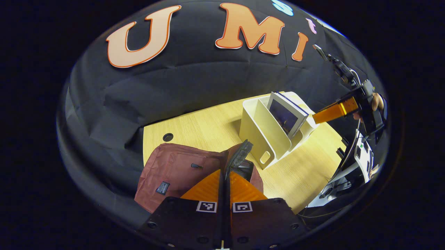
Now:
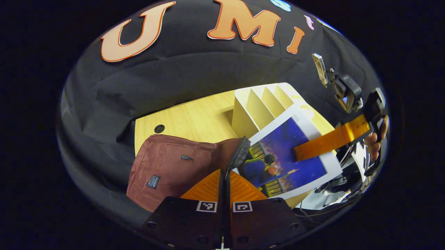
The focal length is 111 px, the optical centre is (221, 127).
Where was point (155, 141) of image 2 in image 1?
[165, 149]
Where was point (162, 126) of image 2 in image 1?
[171, 135]
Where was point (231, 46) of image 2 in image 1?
[238, 55]
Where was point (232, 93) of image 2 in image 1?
[239, 103]
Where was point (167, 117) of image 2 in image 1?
[175, 125]
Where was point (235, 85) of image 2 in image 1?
[243, 95]
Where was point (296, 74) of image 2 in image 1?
[302, 82]
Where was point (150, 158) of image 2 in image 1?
[160, 165]
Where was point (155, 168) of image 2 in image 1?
[165, 175]
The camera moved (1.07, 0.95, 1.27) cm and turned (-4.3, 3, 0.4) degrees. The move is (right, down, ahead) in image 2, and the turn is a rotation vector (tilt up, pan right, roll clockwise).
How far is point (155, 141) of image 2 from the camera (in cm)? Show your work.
Match in image 1: (165, 149)
Lens distortion: too large to triangulate
Estimated depth ≈ 32.0 cm
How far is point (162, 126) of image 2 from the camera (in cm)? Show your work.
Match in image 1: (171, 135)
Lens distortion: too large to triangulate
Estimated depth ≈ 50.6 cm
